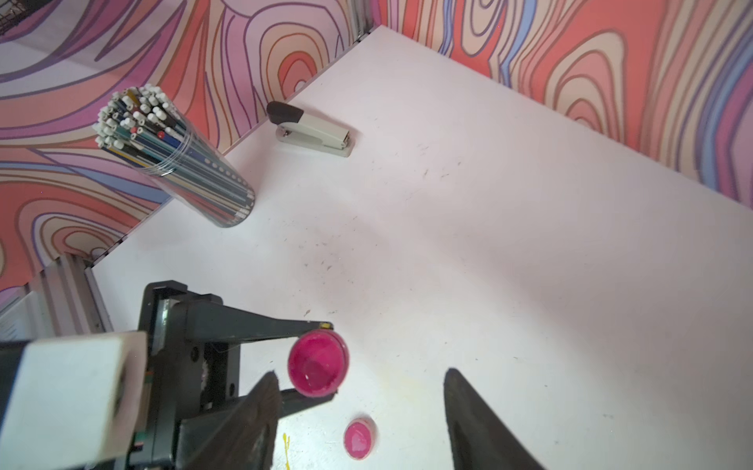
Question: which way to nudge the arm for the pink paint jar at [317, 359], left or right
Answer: Left, I think.

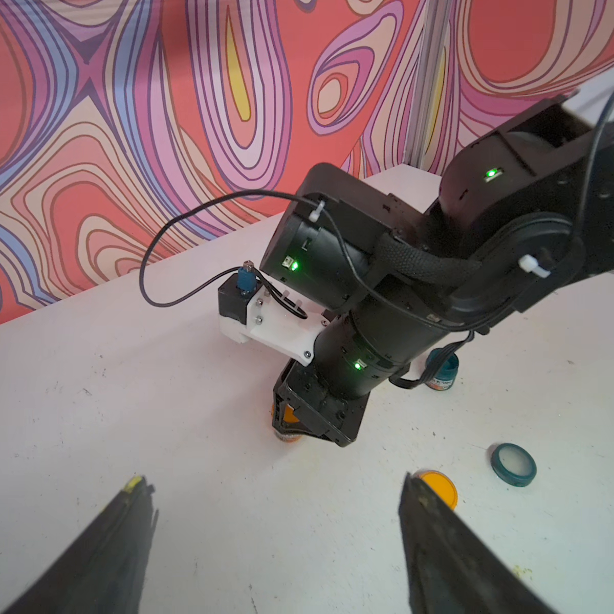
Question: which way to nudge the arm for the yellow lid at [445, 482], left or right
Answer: Right, I think.

